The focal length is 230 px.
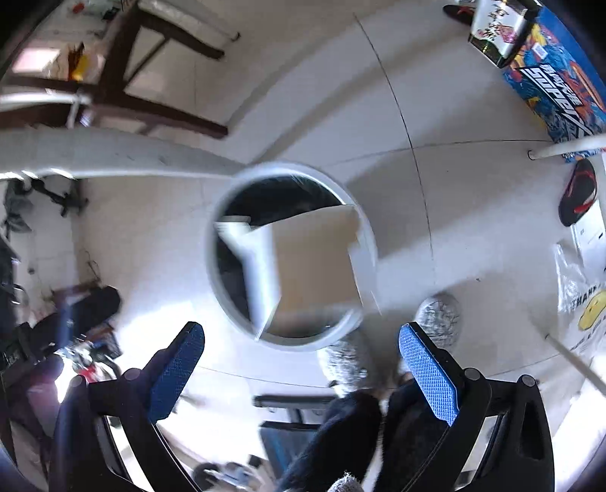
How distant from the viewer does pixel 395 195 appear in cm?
45.4

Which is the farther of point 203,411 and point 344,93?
point 203,411

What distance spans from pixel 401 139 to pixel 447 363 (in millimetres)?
486

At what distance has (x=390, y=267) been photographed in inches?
19.05

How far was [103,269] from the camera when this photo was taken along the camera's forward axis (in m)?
1.099

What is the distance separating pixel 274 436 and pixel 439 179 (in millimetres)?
864

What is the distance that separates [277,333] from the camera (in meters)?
0.322

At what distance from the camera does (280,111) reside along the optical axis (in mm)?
514

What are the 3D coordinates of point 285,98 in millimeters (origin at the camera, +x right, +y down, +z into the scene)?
(-41, -410, 503)

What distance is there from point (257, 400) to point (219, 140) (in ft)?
2.768

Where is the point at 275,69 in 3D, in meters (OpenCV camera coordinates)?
(-0.074, -0.526, 0.495)

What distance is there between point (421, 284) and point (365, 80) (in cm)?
49.3

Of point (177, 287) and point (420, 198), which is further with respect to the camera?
point (177, 287)

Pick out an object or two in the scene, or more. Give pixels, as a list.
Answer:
- torn cardboard box (314, 261)

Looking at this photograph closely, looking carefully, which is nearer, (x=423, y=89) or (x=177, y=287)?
(x=423, y=89)

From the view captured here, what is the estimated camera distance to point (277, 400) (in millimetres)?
656

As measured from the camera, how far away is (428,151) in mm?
407

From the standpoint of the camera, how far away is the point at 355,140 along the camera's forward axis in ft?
1.519
